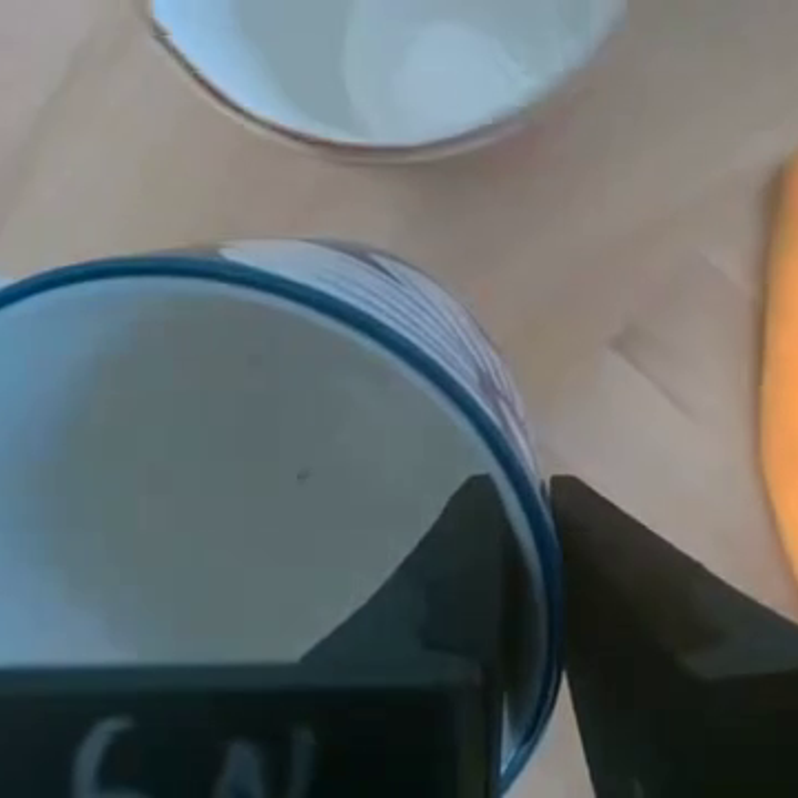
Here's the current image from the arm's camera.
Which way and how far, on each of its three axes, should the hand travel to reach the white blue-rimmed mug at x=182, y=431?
Left 55 millimetres, up 9 millimetres, forward 12 millimetres.
